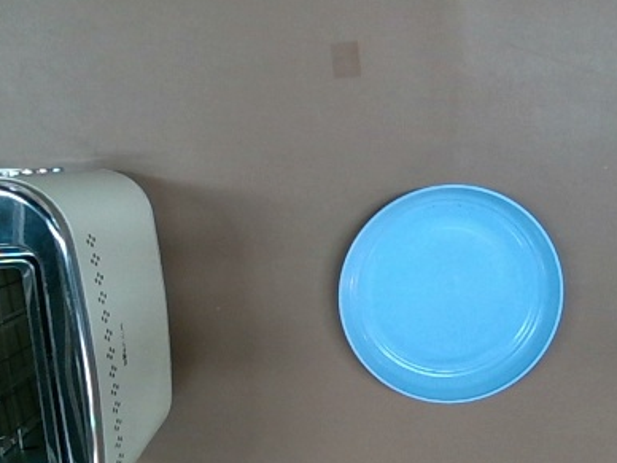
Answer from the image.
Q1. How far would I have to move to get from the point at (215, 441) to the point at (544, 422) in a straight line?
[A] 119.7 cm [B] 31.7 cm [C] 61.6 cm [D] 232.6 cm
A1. [B]

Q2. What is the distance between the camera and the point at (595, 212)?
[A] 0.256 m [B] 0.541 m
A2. [B]

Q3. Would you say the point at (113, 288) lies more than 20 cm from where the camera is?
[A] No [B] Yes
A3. [B]

